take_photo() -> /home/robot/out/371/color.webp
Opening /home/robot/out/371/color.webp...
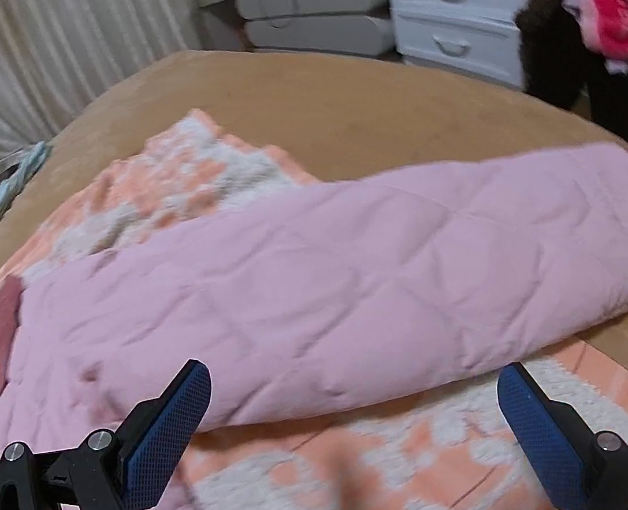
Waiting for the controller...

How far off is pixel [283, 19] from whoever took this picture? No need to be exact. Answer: From the lens, pixel [283, 19] is about 1469 mm away.
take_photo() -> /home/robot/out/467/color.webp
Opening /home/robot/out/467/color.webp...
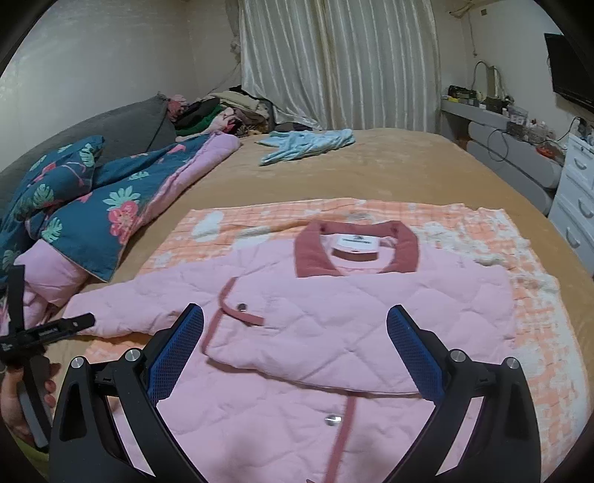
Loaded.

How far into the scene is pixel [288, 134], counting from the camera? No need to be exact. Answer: From the viewpoint of this photo, pixel [288, 134] is 1309 mm away.
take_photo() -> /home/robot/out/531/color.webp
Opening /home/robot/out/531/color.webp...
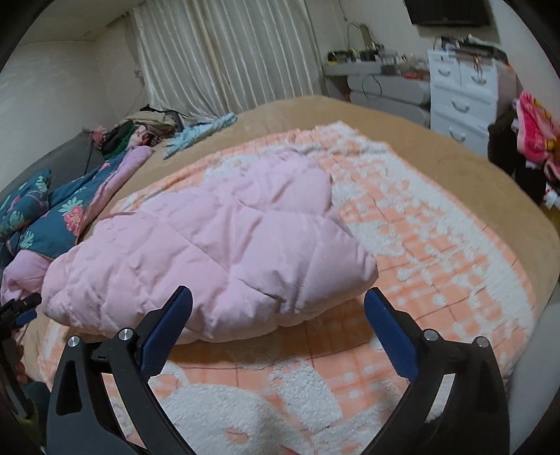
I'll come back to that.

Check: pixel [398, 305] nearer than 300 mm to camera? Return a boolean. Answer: true
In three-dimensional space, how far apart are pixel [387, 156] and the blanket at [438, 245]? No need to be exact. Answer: Taking depth into account, pixel [387, 156] and the blanket at [438, 245] are 277 mm apart.
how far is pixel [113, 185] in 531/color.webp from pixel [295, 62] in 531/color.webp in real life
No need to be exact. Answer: The 3D distance between pixel [295, 62] in 531/color.webp and pixel [113, 185] in 531/color.webp comes to 2494 mm.
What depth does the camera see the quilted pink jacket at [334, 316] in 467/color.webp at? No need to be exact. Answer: The distance between the lens and the quilted pink jacket at [334, 316] in 467/color.webp is 273 mm.
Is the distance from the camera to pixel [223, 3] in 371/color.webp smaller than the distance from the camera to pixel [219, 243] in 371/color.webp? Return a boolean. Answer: false
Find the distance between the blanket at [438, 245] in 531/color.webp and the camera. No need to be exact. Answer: The z-distance from the camera to the blanket at [438, 245] in 531/color.webp is 229 mm.
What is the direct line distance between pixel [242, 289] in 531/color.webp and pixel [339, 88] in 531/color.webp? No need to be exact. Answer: The segment joining pixel [242, 289] in 531/color.webp and pixel [339, 88] in 531/color.webp has a length of 3070 mm.
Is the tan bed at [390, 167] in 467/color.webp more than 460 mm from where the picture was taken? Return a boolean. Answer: true
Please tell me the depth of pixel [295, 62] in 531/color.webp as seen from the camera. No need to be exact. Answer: The depth of pixel [295, 62] in 531/color.webp is 2104 mm.
